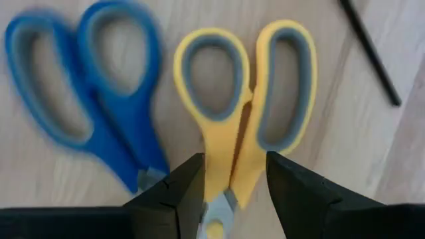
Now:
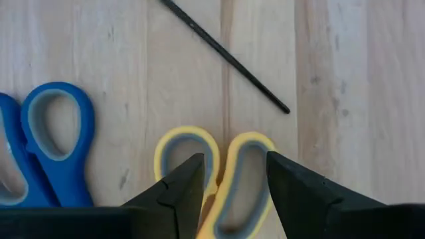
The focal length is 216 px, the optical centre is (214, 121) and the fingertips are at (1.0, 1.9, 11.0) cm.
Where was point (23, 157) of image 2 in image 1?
[85, 91]
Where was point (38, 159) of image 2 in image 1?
[101, 93]
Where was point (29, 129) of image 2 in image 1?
[90, 59]
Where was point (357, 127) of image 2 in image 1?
out of view
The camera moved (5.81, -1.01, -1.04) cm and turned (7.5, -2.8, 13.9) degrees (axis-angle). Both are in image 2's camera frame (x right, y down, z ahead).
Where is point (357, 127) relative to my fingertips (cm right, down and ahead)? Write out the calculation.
Match in image 1: out of view, so can't triangulate
Estimated depth: about 13.5 cm
Right of the camera: about 9.1 cm
Down from the camera: about 0.4 cm
From the fingertips = (right, down, depth) - fingertips = (9.1, 0.4, 13.5) - (1.0, 1.9, 11.0) = (8.1, -1.5, 2.5) cm
Would the fingertips close on that exact spot? no
